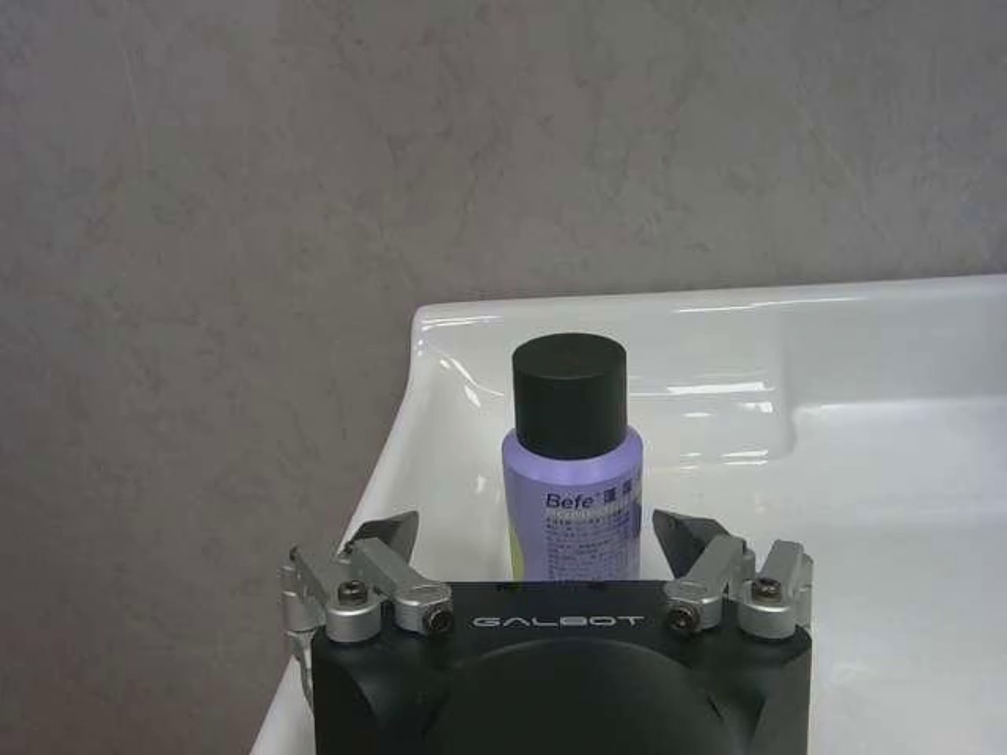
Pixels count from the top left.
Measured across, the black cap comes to 0.031 m.
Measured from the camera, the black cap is 0.169 m away.
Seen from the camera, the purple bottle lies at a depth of 0.175 m.
